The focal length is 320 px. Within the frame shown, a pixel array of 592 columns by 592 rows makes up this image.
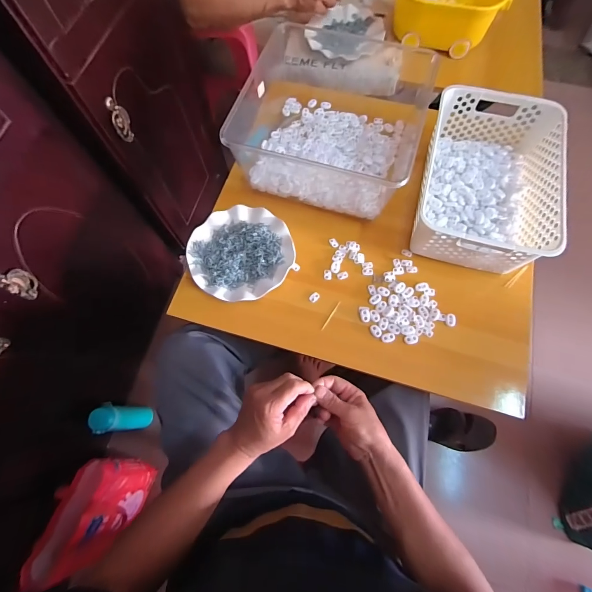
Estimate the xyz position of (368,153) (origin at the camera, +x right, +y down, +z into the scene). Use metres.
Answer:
(0.144, -0.284, 0.636)

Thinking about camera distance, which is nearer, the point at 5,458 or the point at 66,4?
the point at 66,4

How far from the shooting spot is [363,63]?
72.7 cm

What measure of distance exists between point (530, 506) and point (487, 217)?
88.0 centimetres

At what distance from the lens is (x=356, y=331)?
53.6 cm

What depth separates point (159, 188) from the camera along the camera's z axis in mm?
786

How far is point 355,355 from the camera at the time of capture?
1.743 feet

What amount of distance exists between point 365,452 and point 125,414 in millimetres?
638

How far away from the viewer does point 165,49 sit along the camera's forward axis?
2.426 ft

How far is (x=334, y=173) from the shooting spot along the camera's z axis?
60.4 cm

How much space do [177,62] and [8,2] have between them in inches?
17.27

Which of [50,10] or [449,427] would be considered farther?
[449,427]

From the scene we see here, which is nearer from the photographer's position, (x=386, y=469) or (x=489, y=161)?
(x=386, y=469)

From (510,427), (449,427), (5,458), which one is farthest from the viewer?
(510,427)

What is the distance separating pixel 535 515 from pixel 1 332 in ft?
4.393

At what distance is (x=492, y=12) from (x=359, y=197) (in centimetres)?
52.8

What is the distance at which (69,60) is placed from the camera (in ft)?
1.628

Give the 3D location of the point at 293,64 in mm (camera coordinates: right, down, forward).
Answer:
(-6, -545, 750)

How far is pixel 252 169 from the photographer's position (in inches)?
23.84

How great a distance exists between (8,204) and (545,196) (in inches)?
33.61

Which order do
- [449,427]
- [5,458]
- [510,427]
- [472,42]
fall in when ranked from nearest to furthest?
1. [5,458]
2. [472,42]
3. [449,427]
4. [510,427]

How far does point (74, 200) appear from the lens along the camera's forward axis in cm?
62.3

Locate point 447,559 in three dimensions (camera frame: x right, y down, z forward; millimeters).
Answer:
(181, 316, 383)
